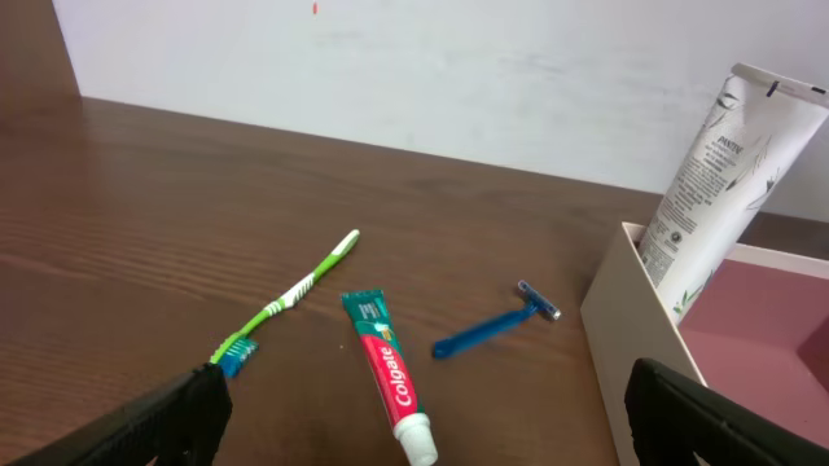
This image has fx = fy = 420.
Operator: If the toothpaste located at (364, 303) were nudged slightly to the right in the image, would the gap between it and the white tube in the photo shrink?
Robot: Yes.
Operator: Would moving the white tube leftward in the camera view bring it horizontally closer to the toothpaste?
Robot: Yes.
Operator: If y grows downward from the top of the photo, does the toothpaste have a smaller y than the white tube?
Robot: No.
Operator: Which of the toothpaste or the white tube has the larger y coordinate if y increases upward in the image?
Robot: The white tube.
